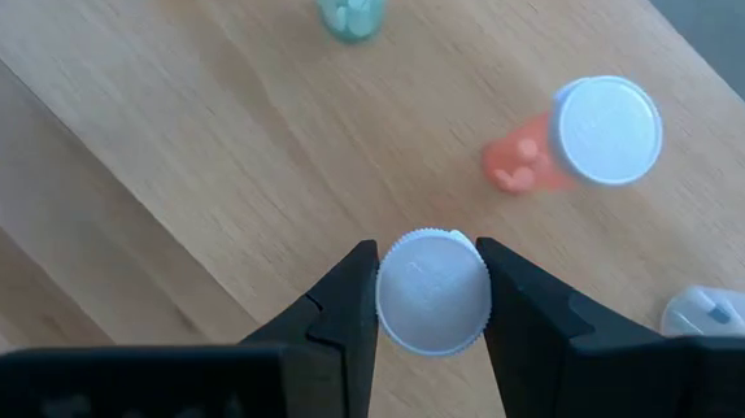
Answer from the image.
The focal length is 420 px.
Q1. The white cap at [431, 282] is the destination. Which way should the bottle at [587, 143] be pushed: left or right? Answer in JSON.
A1. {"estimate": "left"}

Q2. Quick check: is the white cap at [431, 282] narrow enough for fingers that open to 1.4 inches? Answer in JSON.
A2. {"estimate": true}

Q3. When the bottle is moved to the white cap at [431, 282], is the motion up or down in the image? Answer in JSON.
A3. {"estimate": "down"}

Q4. Looking at the gripper camera image, is the bottle wider than 0.4 inches? Answer in JSON.
A4. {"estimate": true}

